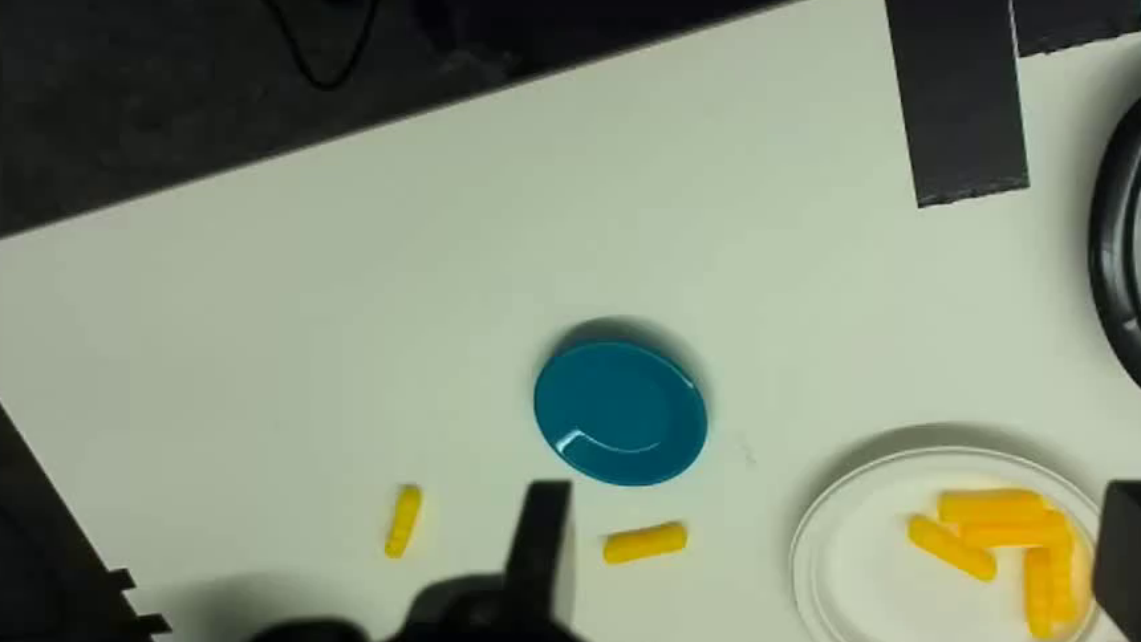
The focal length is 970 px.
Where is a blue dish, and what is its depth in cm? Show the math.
Pixel: (618, 409)
Edge pixels: (535, 410), (707, 410)
Span in pixels = 707 - 535 = 172 px
Real span ≈ 10.0 cm
Distance from the camera = focal length * real span / span in pixels = 970 * 10.0 / 172 = 56.4 cm
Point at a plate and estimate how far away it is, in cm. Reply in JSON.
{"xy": [886, 614], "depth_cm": 58.1}
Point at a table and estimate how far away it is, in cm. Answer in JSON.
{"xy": [230, 309], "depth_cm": 58.1}
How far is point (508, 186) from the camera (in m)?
0.507
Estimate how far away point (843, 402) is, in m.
0.526
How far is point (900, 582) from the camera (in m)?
0.568
